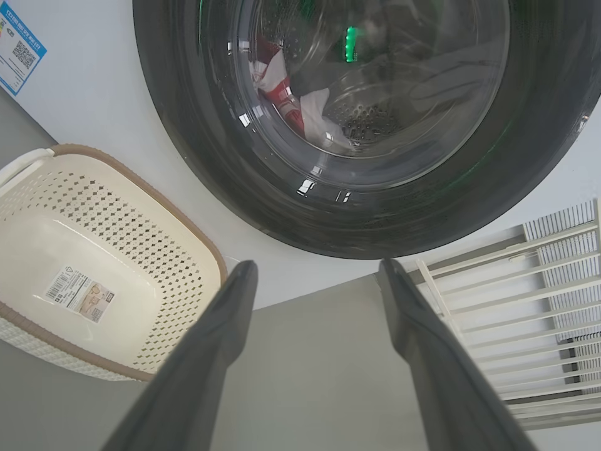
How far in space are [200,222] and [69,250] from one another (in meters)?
0.191

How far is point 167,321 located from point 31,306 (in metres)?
0.174

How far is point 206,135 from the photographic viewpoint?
381mm

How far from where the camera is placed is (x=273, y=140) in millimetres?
426

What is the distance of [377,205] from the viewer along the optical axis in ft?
1.337

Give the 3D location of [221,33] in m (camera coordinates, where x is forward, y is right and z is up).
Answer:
(0.339, -0.088, 0.214)

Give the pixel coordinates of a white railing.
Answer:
(543,301)

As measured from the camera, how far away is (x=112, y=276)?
51.2 centimetres

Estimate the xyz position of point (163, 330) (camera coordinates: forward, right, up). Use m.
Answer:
(0.485, -0.212, -0.162)

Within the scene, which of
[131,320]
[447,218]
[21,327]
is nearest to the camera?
[21,327]

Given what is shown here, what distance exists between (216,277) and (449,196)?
14.22 inches

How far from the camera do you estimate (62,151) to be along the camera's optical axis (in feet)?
1.253

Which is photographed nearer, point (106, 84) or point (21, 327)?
point (21, 327)

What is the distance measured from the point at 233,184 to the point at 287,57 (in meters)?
0.187

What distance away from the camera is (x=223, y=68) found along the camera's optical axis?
1.192 feet

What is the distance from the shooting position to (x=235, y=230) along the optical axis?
0.520 m

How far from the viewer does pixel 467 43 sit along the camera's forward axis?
325 millimetres

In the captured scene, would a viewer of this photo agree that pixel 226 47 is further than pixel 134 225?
No
